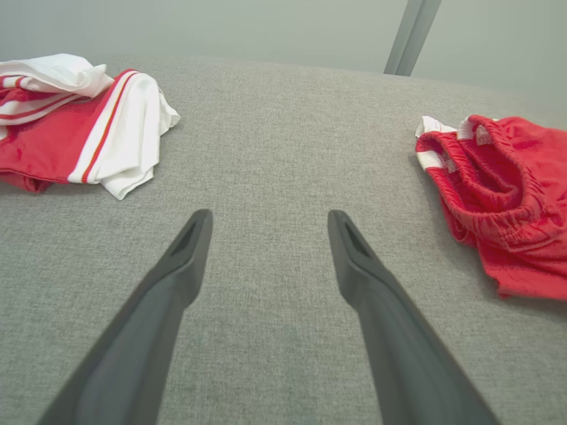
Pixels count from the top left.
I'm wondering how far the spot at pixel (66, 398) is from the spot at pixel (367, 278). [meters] Close to 0.071 meters.
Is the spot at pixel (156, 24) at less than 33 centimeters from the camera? no
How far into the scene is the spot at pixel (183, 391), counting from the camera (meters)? Roughly 0.130 meters.
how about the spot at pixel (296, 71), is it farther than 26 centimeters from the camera yes
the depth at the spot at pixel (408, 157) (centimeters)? Roughly 25.2 centimeters from the viewpoint.
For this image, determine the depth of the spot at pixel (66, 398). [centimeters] The depth is 4.9 centimeters.
